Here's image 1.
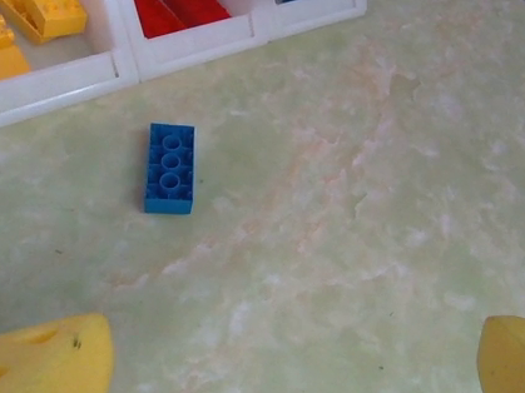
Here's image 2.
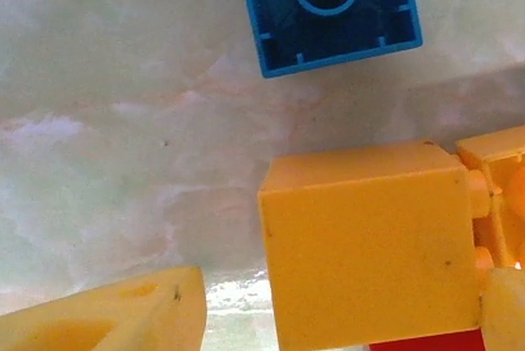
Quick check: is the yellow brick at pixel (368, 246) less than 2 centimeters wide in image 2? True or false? False.
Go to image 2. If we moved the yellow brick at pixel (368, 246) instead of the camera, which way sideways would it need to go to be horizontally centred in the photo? Left.
